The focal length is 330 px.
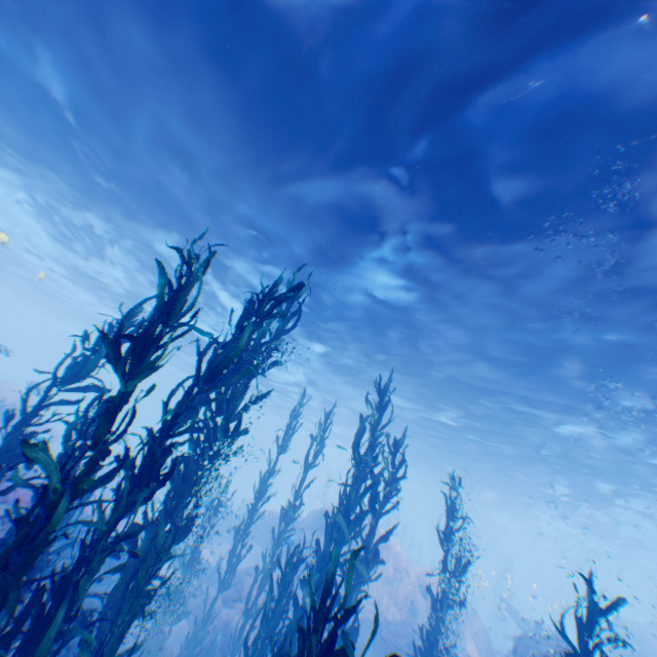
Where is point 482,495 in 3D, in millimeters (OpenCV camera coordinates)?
(18798, 20297, 39969)

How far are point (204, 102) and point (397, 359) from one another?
13023 millimetres

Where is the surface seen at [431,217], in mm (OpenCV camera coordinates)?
(2706, -2922, 8617)

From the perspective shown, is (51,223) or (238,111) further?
(51,223)

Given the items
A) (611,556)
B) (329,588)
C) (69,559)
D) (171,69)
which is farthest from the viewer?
(611,556)

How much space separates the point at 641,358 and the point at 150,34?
620 inches

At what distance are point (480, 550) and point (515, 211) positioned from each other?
56122mm

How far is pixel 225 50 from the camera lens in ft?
23.1

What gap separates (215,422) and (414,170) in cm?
699

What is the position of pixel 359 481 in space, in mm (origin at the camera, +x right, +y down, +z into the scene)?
(785, 3847, 8234)

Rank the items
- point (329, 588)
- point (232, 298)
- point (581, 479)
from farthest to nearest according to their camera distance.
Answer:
1. point (581, 479)
2. point (232, 298)
3. point (329, 588)

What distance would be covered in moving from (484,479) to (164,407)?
36.1 metres

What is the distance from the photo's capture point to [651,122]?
5.40m

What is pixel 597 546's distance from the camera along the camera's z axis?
39.6 metres

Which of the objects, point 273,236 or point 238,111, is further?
point 273,236

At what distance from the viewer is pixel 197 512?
18.4ft

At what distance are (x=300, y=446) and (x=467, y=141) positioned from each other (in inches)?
3017

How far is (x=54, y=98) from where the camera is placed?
10227mm

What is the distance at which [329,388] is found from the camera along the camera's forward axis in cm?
2611

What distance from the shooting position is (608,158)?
605 centimetres

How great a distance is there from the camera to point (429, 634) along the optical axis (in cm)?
769

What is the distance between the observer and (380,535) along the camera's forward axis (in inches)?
318
